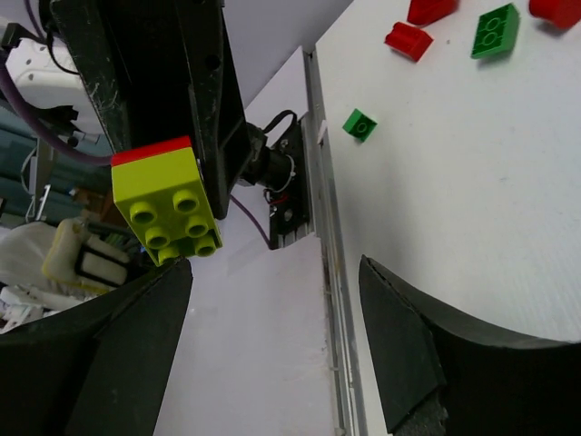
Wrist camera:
Q: Sliding the small green lego located at [359, 126] straight sideways in the image until it meets the small green brick located at [497, 31], which direction would it travel: right or left?
A: right
Q: Along the image's horizontal, which way should someone push the small green brick located at [497, 31] to move it toward the small green lego located at [359, 126], left or right?
A: left
Q: Suppose the image is a map with north at the top. Is the small green lego located at [359, 126] north of the small green brick located at [497, 31]?
A: no
